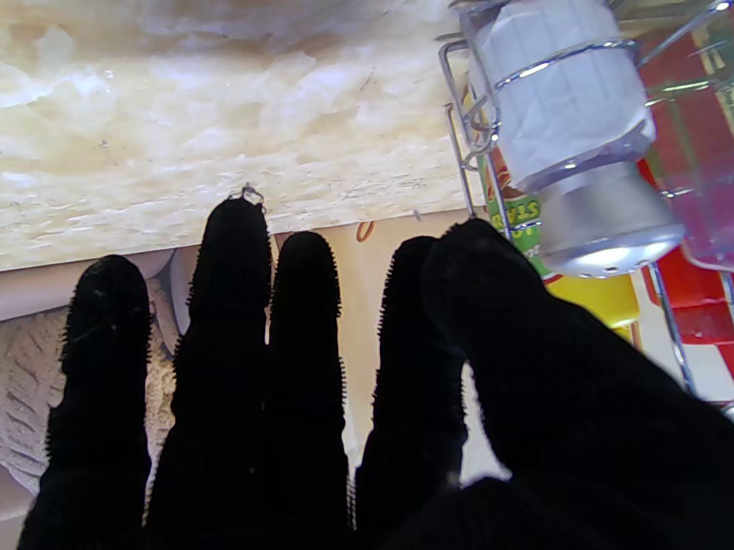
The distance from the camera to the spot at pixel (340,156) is 25.6 cm.
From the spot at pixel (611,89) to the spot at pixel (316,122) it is 12.2 cm.
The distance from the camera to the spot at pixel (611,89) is 13.2 cm.
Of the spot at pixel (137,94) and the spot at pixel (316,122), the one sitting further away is the spot at pixel (316,122).
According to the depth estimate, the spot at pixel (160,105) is 15.6 cm from the camera.
